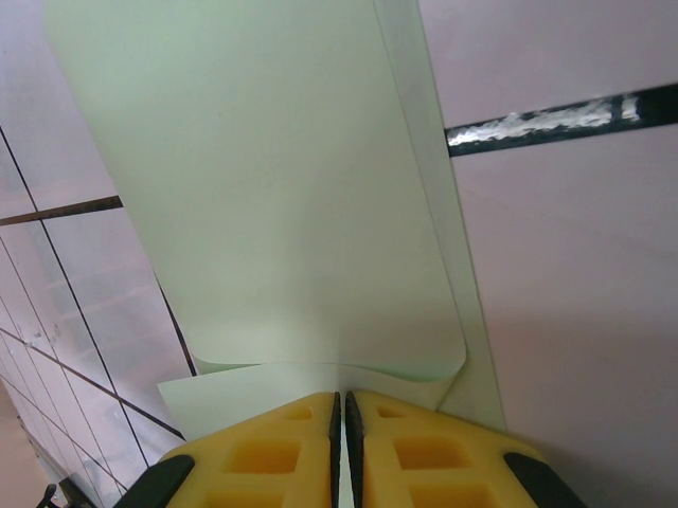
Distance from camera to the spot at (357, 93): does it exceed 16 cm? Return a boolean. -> False
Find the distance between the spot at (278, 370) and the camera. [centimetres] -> 11 cm
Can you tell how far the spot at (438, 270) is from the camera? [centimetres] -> 7 cm
